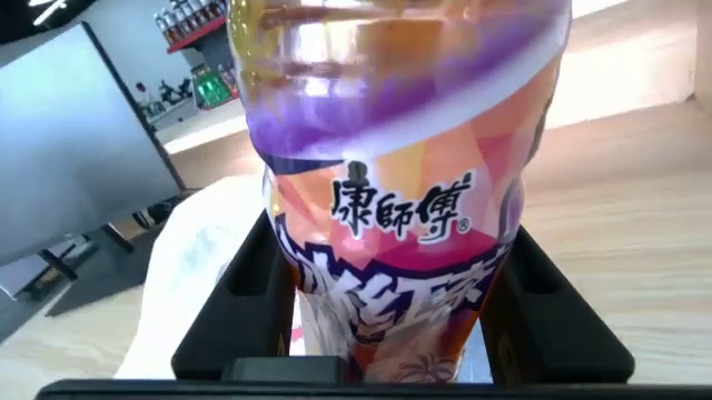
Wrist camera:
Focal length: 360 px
Measured from the camera, the farther of the spot at (685, 256) and the spot at (653, 32) is the spot at (653, 32).
Looking through the camera, the spot at (388, 173) is about 61 mm away.
Straight-line distance, the spot at (672, 349) to the spot at (582, 113): 330 mm.
Of the spot at (672, 349) and the spot at (384, 179), the more distant from the viewpoint is the spot at (672, 349).
In camera coordinates, the spot at (127, 205) has a depth of 687 mm.
The camera's distance to the spot at (582, 113) comes out to 466 mm.
